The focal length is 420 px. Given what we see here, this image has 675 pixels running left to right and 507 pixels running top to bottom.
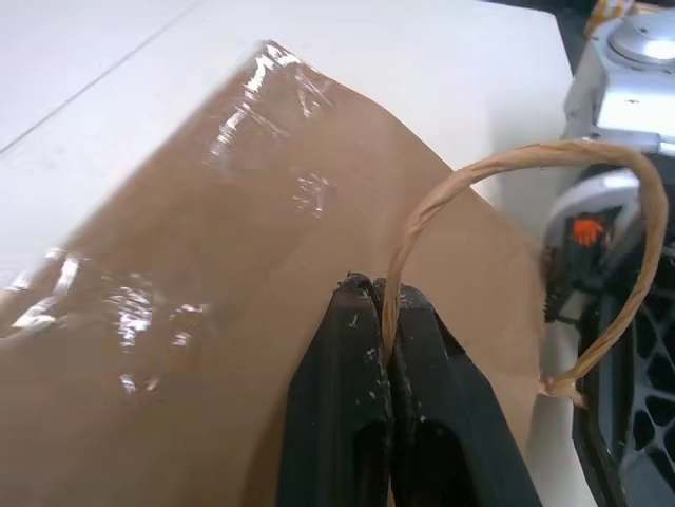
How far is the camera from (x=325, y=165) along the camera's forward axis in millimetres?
123

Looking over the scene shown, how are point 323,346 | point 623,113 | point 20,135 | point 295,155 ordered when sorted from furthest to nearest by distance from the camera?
point 20,135
point 623,113
point 295,155
point 323,346

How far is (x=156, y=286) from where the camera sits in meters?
0.091

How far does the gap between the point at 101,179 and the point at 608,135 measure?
10.79 inches

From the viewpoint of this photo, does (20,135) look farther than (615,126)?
Yes

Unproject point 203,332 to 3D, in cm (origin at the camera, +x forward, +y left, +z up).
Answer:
(8.9, 2.9, -1.6)

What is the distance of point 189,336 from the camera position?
0.088 meters

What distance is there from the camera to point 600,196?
14.6cm

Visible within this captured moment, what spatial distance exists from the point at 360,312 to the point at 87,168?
25.5 centimetres

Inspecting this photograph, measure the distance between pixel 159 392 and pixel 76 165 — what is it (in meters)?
0.237

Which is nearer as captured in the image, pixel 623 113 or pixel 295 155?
pixel 295 155

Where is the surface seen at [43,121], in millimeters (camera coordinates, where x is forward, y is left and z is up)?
(288, 208, 94)

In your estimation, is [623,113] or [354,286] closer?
[354,286]

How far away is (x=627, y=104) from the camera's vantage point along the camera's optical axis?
17.5 centimetres

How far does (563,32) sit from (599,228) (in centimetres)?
44.0

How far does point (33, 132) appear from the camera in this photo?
10.93 inches

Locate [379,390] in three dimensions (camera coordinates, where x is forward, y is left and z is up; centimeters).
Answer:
(6.1, -0.6, -2.0)

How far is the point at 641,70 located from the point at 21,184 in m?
0.331

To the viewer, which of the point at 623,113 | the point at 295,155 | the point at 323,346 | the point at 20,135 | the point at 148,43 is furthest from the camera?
the point at 148,43

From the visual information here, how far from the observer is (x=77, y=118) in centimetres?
29.1

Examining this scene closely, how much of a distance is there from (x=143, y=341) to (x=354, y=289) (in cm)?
4.5

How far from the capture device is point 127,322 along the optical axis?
8.6cm

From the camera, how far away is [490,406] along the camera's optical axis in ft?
0.199
